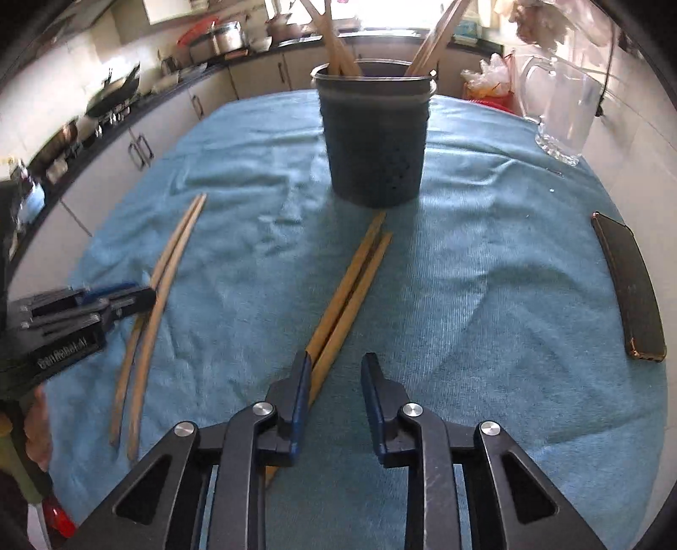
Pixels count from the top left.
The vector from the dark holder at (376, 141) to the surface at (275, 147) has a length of 17.6 centimeters.
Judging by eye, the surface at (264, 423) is 7.3 centimeters from the camera.
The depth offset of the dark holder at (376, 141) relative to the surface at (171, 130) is -69.5 centimeters.
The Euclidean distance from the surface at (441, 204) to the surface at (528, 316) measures 11.1 centimeters.
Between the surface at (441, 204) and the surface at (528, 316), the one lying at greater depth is the surface at (441, 204).
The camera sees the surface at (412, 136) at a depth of 14.2 centimeters.
